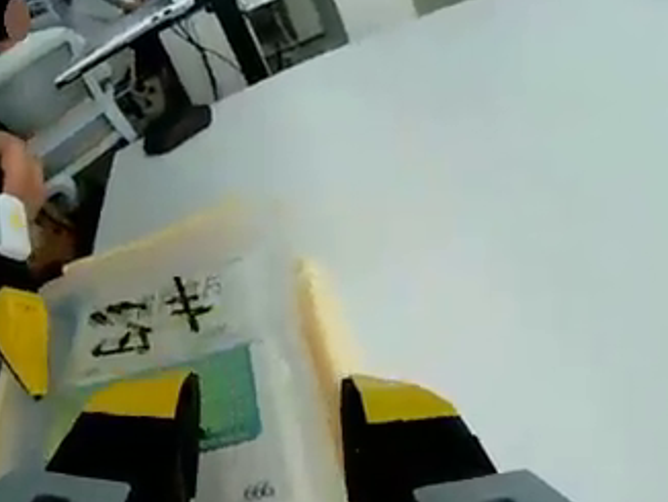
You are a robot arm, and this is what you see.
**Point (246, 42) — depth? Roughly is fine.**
82 cm

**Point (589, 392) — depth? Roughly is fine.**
18 cm

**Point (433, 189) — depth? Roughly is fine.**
32 cm

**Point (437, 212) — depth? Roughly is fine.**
31 cm

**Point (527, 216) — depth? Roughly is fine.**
28 cm

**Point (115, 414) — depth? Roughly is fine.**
8 cm

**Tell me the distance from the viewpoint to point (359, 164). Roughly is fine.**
37 cm

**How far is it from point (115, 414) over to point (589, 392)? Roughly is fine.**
21 cm

